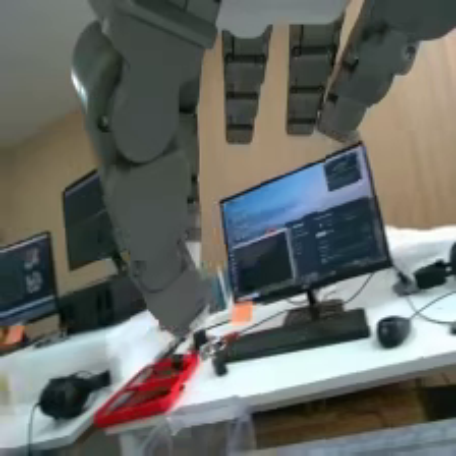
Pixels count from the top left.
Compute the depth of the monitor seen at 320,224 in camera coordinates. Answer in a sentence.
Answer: Seen from the camera, the monitor seen at 320,224 lies at a depth of 96.1 centimetres.
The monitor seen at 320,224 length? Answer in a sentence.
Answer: The longest visible dimension of the monitor seen at 320,224 is 52.7 centimetres.
